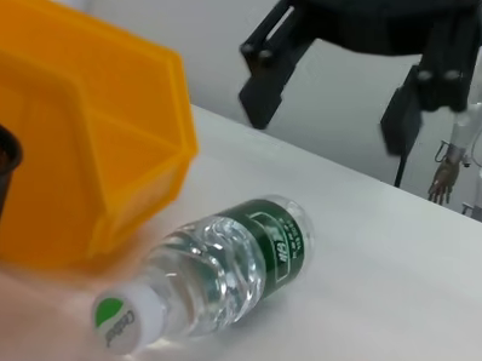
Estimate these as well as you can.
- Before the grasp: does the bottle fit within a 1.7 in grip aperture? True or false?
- False.
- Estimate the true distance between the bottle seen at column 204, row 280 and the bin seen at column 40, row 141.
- Roughly 4.4 in.
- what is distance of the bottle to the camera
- Roughly 14.9 in.
